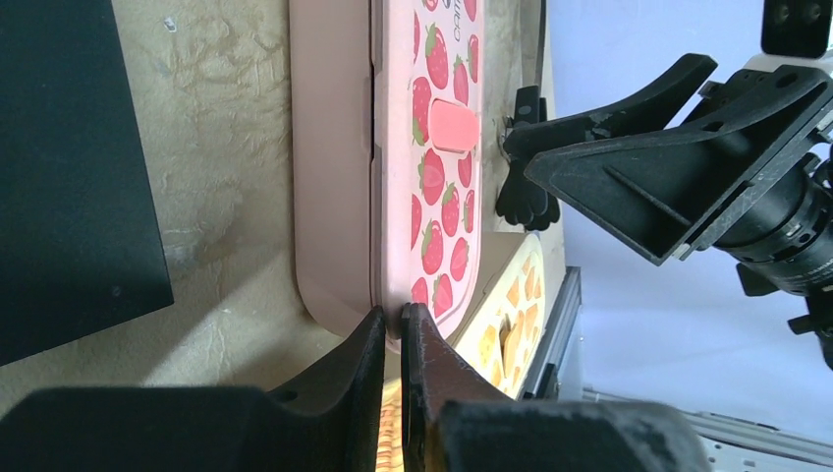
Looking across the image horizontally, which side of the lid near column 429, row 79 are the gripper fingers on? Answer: left
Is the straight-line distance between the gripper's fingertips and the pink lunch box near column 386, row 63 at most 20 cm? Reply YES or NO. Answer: YES
